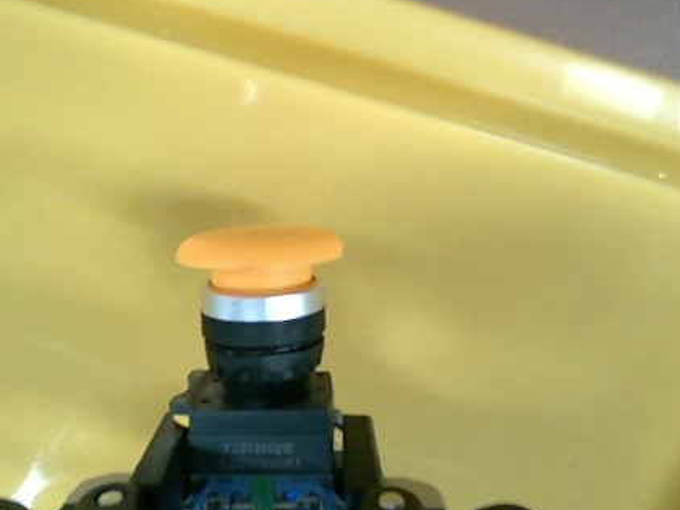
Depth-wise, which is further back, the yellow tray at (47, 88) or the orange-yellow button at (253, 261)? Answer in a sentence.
When the yellow tray at (47, 88) and the orange-yellow button at (253, 261) are compared by camera distance, the farther is the yellow tray.
